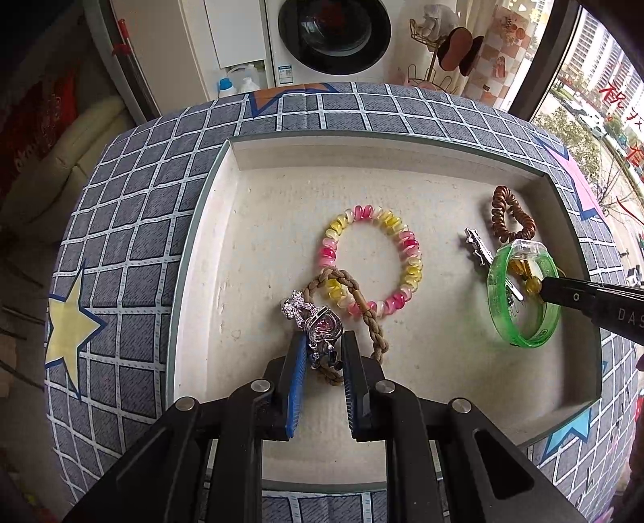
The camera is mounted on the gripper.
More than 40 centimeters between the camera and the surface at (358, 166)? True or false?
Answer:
False
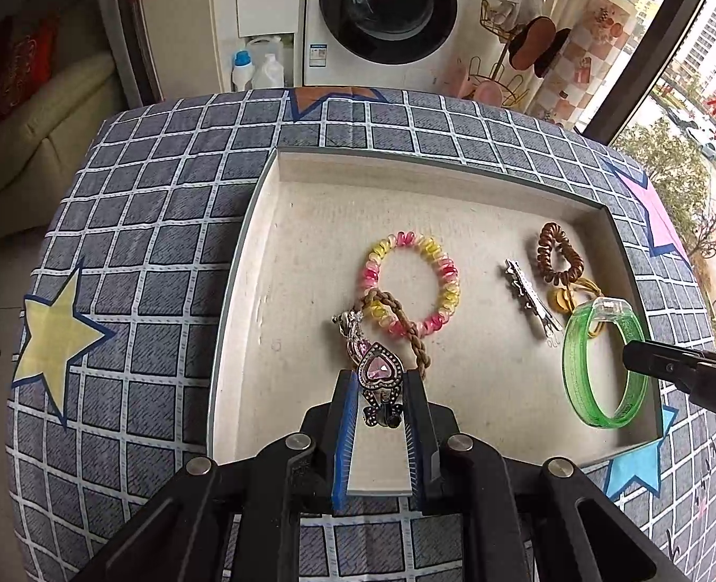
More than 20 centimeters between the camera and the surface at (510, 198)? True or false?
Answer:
True
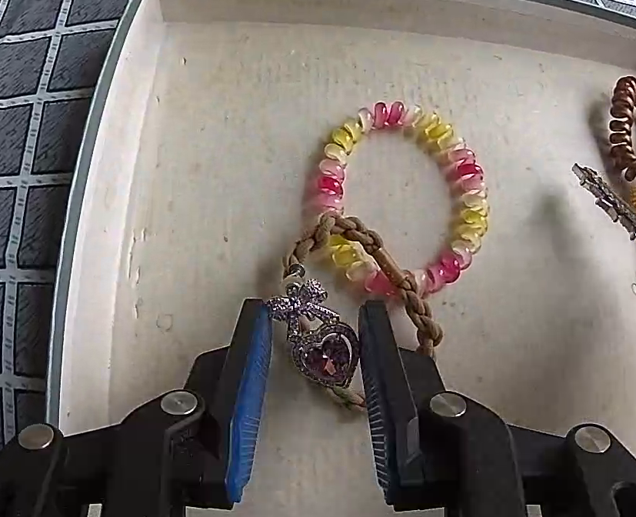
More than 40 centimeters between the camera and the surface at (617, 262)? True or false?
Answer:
False
